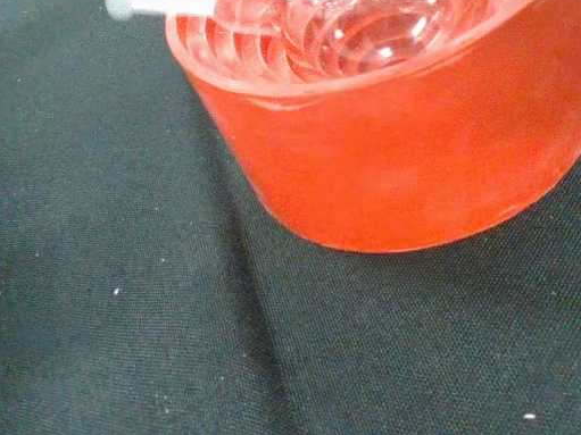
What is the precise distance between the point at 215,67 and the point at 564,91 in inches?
2.89

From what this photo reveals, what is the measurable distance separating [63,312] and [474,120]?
0.116 metres

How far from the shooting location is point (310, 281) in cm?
16.3

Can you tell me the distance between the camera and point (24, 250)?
207 mm

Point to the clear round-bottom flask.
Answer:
(382, 25)

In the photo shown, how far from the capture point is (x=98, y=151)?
22.7cm

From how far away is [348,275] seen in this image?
0.525 feet

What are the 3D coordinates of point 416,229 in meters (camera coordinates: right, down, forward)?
(0.028, 0.003, 0.152)

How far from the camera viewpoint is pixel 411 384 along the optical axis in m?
0.138

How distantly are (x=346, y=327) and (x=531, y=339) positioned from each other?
0.126ft

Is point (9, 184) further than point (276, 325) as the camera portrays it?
Yes

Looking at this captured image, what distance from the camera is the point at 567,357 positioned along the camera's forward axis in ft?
0.426

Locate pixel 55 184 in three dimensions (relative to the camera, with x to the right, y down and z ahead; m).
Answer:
(-0.074, -0.011, 0.223)

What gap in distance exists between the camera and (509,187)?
5.83 inches

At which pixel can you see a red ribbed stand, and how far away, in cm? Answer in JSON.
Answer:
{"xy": [422, 145], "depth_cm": 13.4}

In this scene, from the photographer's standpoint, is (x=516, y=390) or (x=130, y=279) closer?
(x=516, y=390)

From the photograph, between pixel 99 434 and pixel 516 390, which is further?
pixel 99 434

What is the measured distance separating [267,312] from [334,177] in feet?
0.124

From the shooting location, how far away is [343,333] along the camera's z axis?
0.494ft
